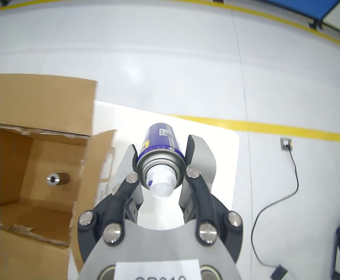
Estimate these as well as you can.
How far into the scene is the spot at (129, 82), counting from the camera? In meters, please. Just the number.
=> 1.201
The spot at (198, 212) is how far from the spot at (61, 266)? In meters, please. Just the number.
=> 0.344
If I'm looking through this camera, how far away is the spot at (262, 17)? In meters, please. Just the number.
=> 1.437
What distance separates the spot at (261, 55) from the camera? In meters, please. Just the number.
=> 1.318
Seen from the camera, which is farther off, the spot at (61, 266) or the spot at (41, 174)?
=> spot at (41, 174)
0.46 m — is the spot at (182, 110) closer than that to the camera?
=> No.
